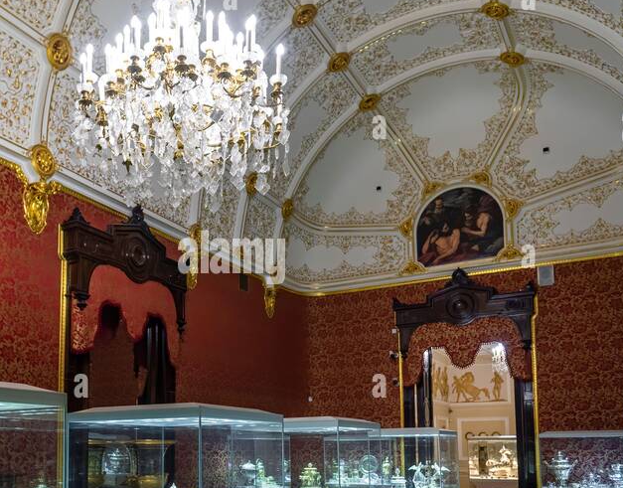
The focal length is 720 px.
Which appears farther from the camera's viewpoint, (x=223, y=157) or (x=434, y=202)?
(x=434, y=202)

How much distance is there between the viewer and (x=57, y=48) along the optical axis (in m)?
8.18

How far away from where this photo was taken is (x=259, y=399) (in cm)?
1304

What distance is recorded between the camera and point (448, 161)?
14.5 m

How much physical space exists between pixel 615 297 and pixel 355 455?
6872 mm

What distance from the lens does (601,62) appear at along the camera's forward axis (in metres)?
11.8

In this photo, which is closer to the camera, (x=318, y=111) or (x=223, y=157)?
(x=223, y=157)

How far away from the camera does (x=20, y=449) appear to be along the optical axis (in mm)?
3696

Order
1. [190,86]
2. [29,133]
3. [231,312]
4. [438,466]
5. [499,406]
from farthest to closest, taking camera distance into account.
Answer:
[499,406] > [231,312] > [438,466] > [29,133] > [190,86]

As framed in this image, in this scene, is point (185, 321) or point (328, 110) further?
point (328, 110)

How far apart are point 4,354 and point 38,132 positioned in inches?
104

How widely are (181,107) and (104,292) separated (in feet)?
12.1

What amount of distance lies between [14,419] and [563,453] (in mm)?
10450

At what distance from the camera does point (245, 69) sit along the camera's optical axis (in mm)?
6468

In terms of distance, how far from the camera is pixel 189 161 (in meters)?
6.47

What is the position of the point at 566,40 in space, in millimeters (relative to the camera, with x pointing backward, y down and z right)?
(-11708, -3028, 3786)

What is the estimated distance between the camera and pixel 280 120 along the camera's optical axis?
6.78 m

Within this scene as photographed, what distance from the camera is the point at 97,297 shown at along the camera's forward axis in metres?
8.86

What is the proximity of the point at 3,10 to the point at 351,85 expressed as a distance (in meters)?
6.90

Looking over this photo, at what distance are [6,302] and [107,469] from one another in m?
3.39

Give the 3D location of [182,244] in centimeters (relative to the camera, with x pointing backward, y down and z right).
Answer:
(-1112, 2, -202)

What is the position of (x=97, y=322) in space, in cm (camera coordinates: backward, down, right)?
(-880, 99, -269)

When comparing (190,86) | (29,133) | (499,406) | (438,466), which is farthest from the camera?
(499,406)
